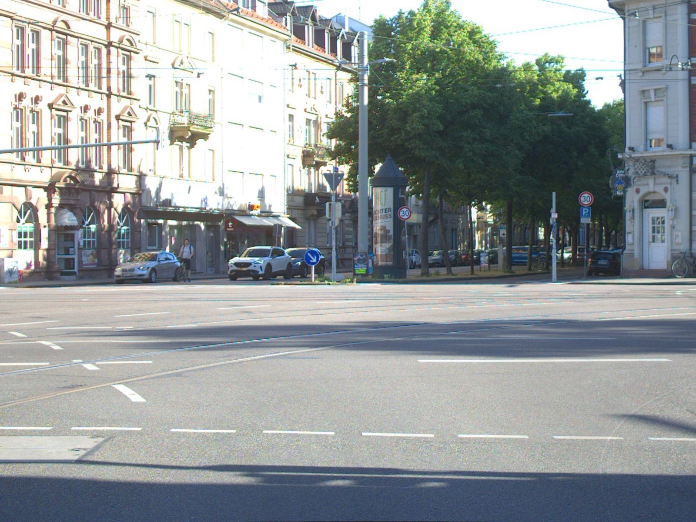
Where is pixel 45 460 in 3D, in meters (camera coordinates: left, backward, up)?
(1.91, -9.41, -1.25)

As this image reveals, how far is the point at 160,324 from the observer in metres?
23.6

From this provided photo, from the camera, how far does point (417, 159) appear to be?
70.4 metres

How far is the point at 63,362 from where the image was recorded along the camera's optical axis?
16.6 meters

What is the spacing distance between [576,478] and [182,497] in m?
2.49

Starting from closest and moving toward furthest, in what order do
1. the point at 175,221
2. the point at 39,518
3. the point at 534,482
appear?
the point at 39,518 < the point at 534,482 < the point at 175,221

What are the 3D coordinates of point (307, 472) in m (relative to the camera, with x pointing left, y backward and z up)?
(0.25, -9.19, -1.29)

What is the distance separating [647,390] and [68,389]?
17.9 feet

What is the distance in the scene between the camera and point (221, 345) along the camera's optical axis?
18967 millimetres

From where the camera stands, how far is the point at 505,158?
69.2 metres

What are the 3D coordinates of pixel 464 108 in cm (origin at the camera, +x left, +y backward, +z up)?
(-538, -6862, 699)

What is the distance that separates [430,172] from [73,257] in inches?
715

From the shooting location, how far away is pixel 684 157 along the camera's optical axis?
5784cm

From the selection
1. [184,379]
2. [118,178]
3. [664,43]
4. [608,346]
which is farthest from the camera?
[118,178]

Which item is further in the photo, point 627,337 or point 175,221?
point 175,221

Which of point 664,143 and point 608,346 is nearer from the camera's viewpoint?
point 608,346

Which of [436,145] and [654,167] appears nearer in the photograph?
[654,167]

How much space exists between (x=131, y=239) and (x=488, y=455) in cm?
6502

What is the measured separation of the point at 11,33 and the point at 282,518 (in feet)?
191

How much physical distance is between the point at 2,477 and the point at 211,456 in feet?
4.86

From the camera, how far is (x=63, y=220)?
6782 centimetres

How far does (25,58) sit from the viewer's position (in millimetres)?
64588

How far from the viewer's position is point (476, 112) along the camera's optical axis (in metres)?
69.4
